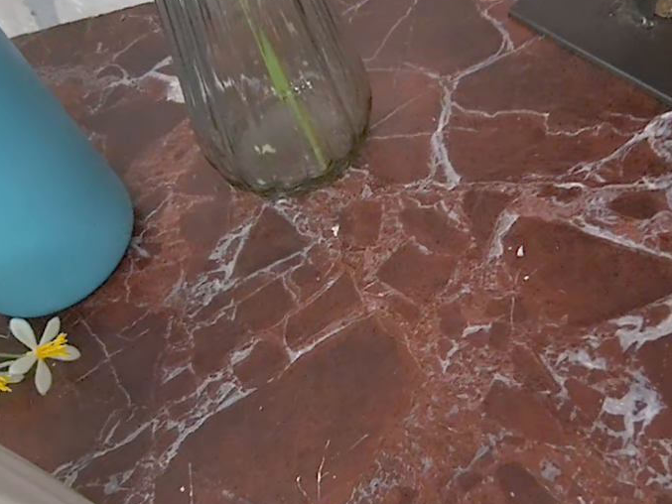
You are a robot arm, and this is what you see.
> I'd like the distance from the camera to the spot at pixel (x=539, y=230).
Estimated at 35.2 cm.
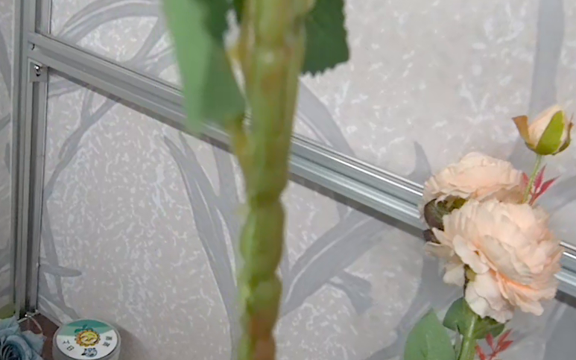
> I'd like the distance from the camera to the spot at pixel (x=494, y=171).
Estimated at 36.3 cm.
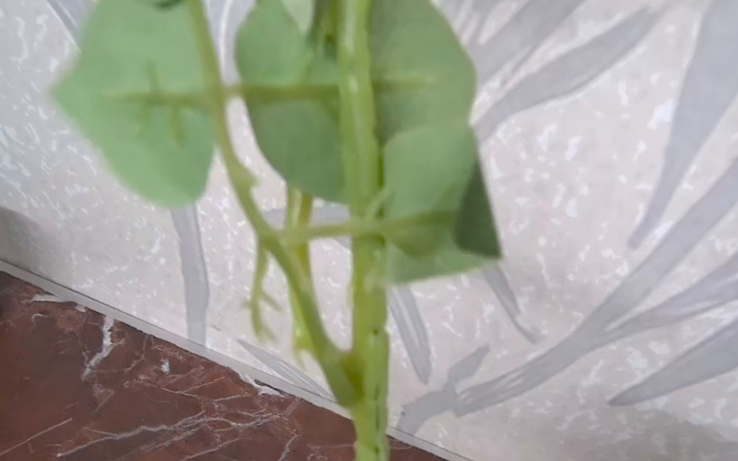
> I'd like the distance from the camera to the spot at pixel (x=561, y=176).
Estimated at 27.1 cm.
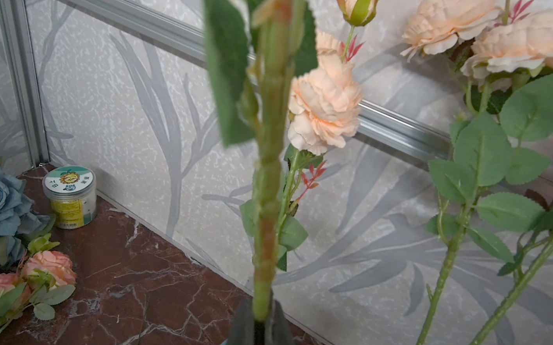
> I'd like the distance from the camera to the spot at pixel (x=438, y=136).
Estimated at 29.2 cm.
